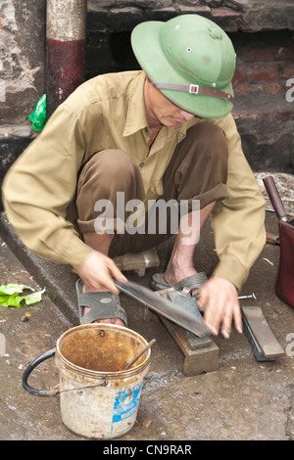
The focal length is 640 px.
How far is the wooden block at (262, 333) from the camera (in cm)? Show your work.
Endpoints: (245, 306), (272, 360)
Physical size ≈ 28.7 cm
Size in the image = √((272 - 245)² + (360 - 306)²) = 60 px
Depth = focal length · physical size / size in the image = 640 · 28.7 / 60 = 306.1 cm
